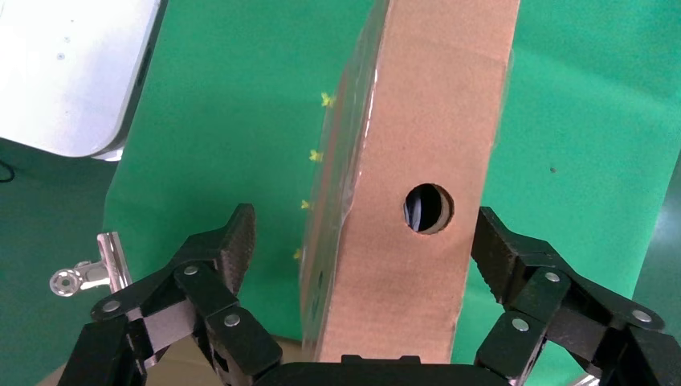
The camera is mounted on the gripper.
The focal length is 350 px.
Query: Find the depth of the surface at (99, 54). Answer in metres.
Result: about 0.529 metres
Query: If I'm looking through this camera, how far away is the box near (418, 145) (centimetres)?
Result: about 12.1 centimetres
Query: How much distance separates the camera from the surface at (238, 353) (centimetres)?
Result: about 7.5 centimetres
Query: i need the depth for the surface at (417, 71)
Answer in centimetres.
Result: about 12.1 centimetres
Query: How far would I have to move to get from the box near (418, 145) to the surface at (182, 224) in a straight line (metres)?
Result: about 0.301 metres
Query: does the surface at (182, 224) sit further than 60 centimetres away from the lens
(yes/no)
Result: no
